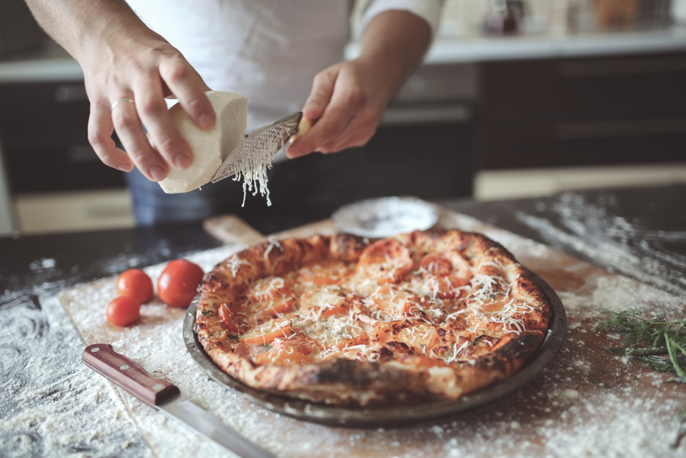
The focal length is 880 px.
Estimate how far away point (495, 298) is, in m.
0.79
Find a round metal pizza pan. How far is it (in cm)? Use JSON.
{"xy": [389, 411], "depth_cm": 64.1}
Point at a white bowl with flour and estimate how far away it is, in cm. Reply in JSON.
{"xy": [385, 216], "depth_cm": 107.3}
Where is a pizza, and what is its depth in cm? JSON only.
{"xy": [370, 318], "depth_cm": 77.8}
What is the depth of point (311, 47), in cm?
107.7
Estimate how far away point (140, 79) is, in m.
0.66
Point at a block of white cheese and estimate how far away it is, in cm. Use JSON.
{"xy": [207, 140], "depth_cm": 70.3}
